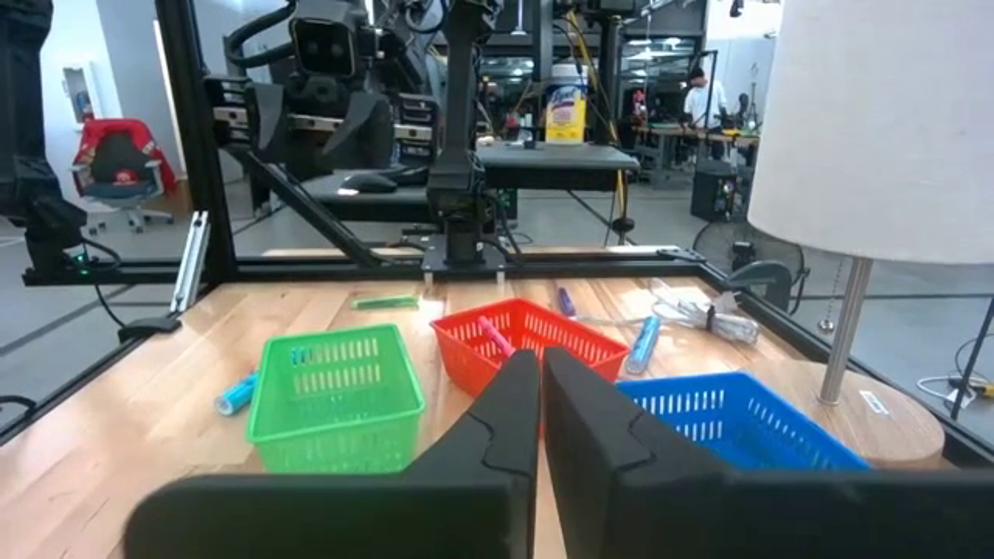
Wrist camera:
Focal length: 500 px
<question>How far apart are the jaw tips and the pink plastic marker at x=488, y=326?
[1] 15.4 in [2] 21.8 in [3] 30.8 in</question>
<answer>1</answer>
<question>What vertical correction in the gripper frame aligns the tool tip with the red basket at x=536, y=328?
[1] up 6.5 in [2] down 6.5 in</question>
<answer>2</answer>
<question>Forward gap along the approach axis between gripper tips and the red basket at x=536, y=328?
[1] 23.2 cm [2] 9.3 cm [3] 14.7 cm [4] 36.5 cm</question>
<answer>4</answer>
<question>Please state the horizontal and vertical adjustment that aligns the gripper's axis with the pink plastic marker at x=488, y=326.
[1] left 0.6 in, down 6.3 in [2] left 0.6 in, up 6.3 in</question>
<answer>1</answer>
